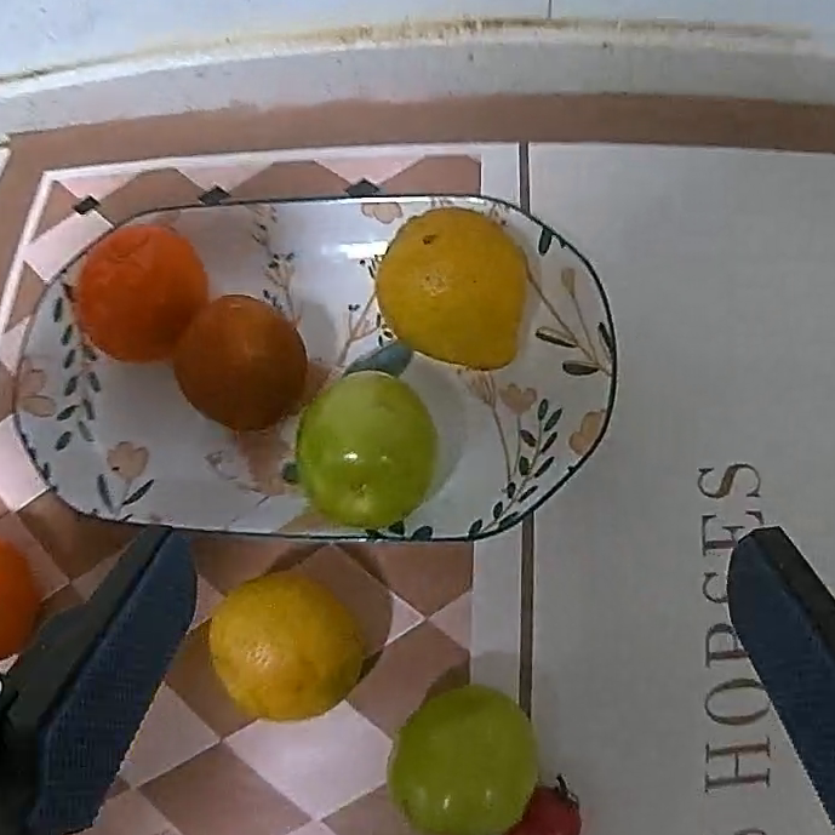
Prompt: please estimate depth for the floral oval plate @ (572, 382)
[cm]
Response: 31.3cm

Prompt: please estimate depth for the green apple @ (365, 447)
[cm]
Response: 26.0cm

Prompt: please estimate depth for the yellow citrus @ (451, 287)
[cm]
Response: 28.6cm

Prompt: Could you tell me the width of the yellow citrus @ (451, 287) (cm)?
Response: 6.1cm

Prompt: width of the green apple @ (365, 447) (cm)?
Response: 5.2cm

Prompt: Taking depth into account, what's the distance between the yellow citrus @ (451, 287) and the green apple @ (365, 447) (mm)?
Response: 70mm

